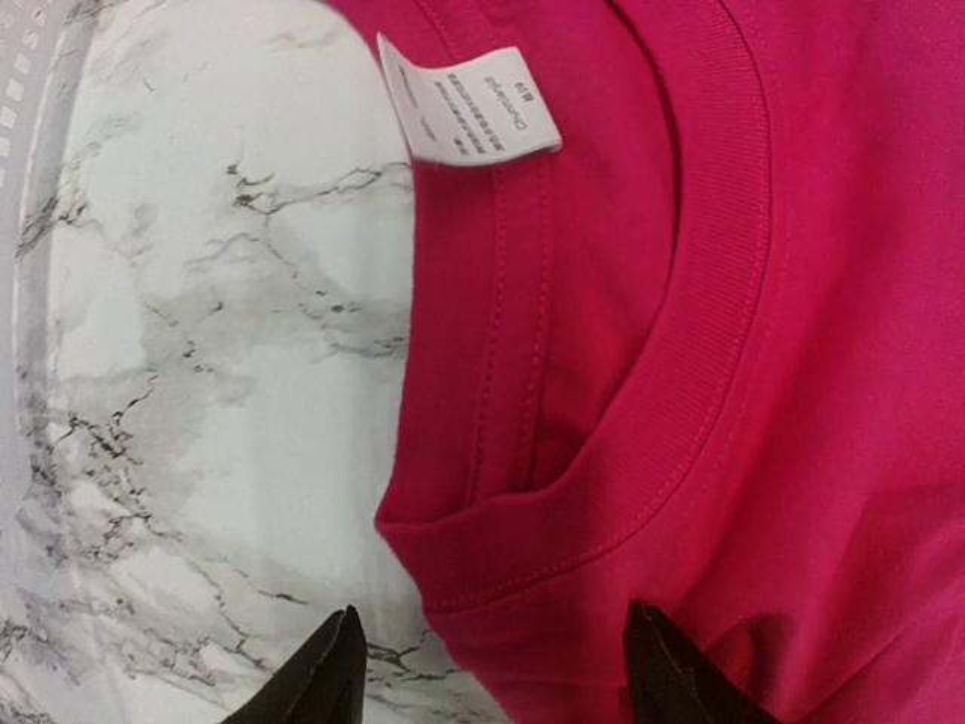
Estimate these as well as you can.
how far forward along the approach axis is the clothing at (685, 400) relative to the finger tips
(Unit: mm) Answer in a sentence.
The clothing at (685, 400) lies ahead of the gripper tips, along the gripper axis, by 14mm.

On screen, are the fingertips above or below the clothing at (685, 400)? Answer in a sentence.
In the image, the fingertips are below the clothing at (685, 400).

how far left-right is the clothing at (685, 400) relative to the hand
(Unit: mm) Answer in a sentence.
For the fingers to line up with the clothing at (685, 400), the hand should shift 34mm right.

